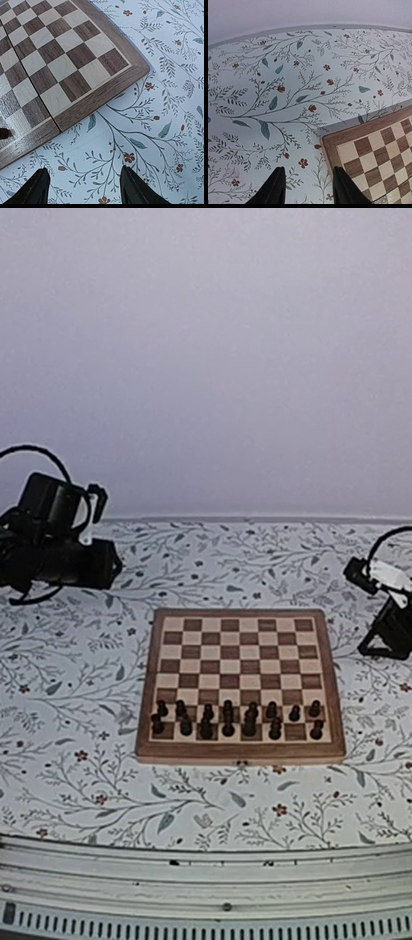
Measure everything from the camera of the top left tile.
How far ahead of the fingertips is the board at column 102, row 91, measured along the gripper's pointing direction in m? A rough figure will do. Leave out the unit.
0.10
